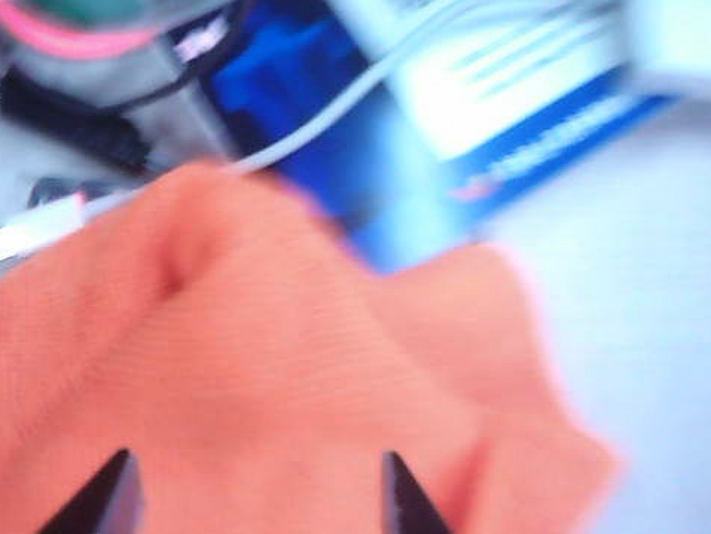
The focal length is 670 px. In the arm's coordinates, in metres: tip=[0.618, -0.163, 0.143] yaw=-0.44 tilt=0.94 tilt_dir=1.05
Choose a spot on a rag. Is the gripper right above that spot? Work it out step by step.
Rag: pixel (238, 383)
Going straight down, the gripper lands at: (247, 472)
Gap right in the picture ≈ -0.004 m
Gap up in the picture ≈ 0.016 m
Picture right, in the arm's axes = (cos(yaw), sin(yaw)) = (cos(-0.44), sin(-0.44)) = (0.905, -0.426)
Picture up, in the arm's axes = (-sin(yaw), cos(yaw)) = (0.426, 0.905)
Move = gap right × picture right + gap up × picture up = -0.004 × (0.905, -0.426) + 0.016 × (0.426, 0.905) = (0.003, 0.016) m
Goal = tip + move = (0.618, -0.163) + (0.003, 0.016) = (0.621, -0.147) m
Length of the move = √(0.003² + 0.016²) = 0.016 m
Lined up (within 0.02 m)? 0.016 < 0.02, so yes
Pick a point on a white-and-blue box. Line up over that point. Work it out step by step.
White-and-blue box: pixel (504, 84)
Going straight down, the gripper lands at: (247, 472)
Gap right in the picture ≈ 0.067 m
Gap up in the picture ≈ 0.107 m
Picture right, in the arm's axes = (cos(yaw), sin(yaw)) = (cos(-0.44), sin(-0.44)) = (0.905, -0.426)
Picture up, in the arm's axes = (-sin(yaw), cos(yaw)) = (0.426, 0.905)
Move = gap right × picture right + gap up × picture up = 0.067 × (0.905, -0.426) + 0.107 × (0.426, 0.905) = (0.106, 0.068) m
Goal = tip + move = (0.618, -0.163) + (0.106, 0.068) = (0.724, -0.095) m
Length of the move = √(0.106² + 0.068²) = 0.126 m
Lined up before the move (within 0.02 m)? 0.126 ≥ 0.02, so no
